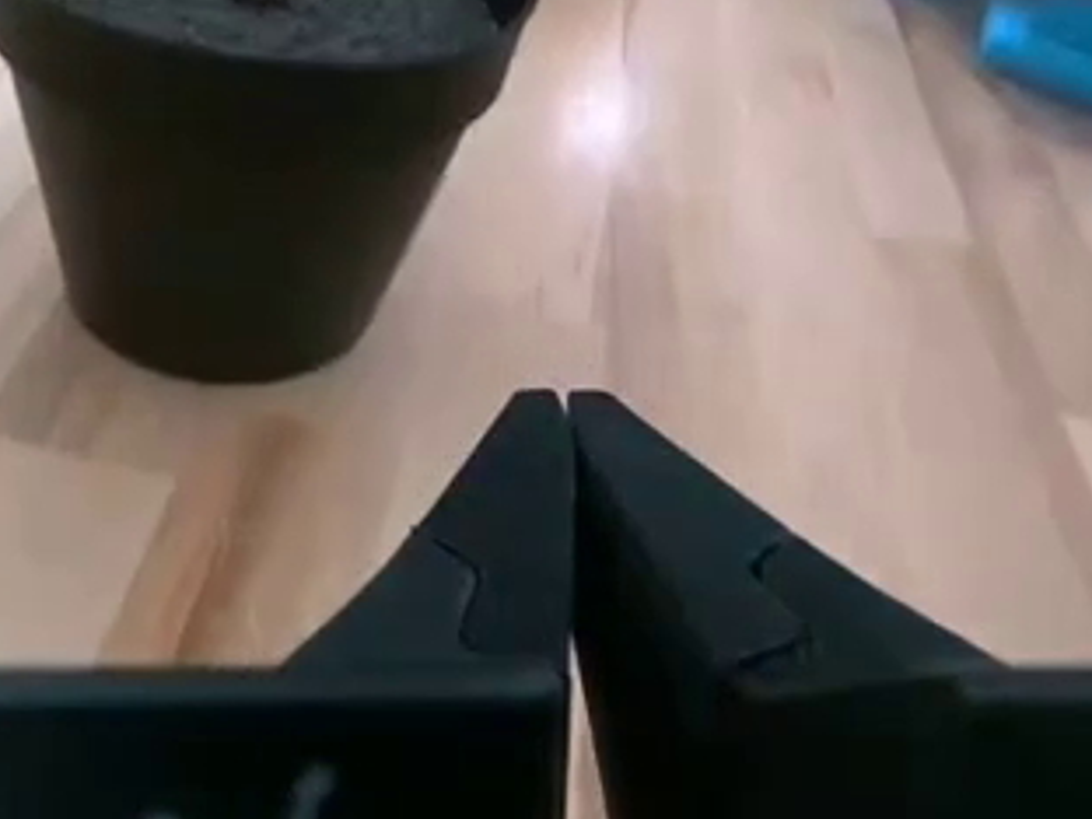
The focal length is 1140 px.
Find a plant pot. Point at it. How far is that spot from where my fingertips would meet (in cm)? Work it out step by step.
Where the fingertips would meet: at (572, 454), depth: about 11.0 cm
Plant pot: at (236, 169), depth: about 21.4 cm
Forward = object depth - fingertip depth = 21.4 - 11.0 = 10.4 cm
Right of the fingertips: about -5.4 cm
Down from the fingertips: about -3.5 cm
Distance = sqrt(forward^2 + right^2 + down^2) = sqrt(10.4^2 + (-5.4)^2 + (-3.5)^2) = 12.2 cm
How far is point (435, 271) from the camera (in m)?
0.326
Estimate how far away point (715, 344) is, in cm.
32.7
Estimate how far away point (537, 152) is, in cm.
38.9
